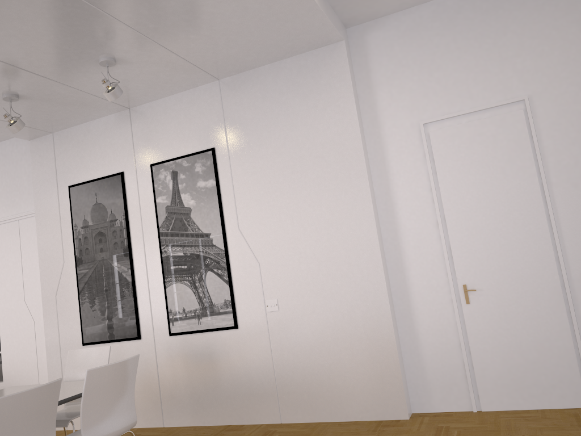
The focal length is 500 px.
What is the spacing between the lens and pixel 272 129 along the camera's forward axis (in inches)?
188

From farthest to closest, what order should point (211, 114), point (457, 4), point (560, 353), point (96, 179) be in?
point (96, 179) > point (211, 114) > point (457, 4) > point (560, 353)

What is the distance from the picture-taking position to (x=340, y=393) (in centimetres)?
436

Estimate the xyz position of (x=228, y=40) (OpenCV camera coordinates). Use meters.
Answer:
(-0.52, -1.41, 4.25)

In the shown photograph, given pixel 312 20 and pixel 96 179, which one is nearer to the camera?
pixel 312 20

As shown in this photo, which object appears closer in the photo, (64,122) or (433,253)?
(433,253)

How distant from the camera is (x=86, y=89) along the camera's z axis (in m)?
4.80

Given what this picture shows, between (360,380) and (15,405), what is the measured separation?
8.89ft

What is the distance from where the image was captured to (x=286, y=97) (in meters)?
4.75

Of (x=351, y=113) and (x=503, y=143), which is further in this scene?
(x=351, y=113)

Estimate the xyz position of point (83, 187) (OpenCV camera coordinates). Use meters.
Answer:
(-2.30, -0.23, 5.60)

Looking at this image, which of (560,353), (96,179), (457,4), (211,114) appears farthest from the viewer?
(96,179)

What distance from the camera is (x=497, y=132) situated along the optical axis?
415 centimetres

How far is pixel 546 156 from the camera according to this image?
4.02 metres

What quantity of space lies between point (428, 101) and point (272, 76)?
4.85 feet

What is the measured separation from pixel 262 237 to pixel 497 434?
247cm

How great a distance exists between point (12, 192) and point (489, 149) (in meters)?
5.54

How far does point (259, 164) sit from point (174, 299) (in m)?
1.60

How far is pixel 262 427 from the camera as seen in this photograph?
4520 millimetres

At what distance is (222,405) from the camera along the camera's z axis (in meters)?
4.78

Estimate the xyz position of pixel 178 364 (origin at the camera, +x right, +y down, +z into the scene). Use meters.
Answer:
(-1.11, 1.56, 5.00)

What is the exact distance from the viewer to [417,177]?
14.4ft

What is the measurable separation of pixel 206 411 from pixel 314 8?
3.77m
